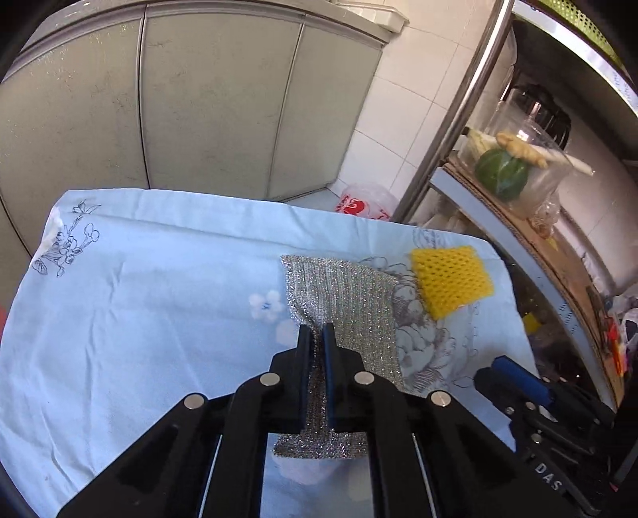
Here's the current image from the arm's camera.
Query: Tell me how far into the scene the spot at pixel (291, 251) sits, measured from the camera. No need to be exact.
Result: About 18cm.
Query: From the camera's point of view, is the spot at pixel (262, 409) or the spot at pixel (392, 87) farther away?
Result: The spot at pixel (392, 87).
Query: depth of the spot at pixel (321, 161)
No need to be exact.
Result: About 90cm.
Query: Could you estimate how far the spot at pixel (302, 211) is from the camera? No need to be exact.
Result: About 20cm.
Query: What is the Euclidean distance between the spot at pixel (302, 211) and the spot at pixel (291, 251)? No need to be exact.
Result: About 4cm.
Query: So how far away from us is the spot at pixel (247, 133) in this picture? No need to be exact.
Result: About 59cm.
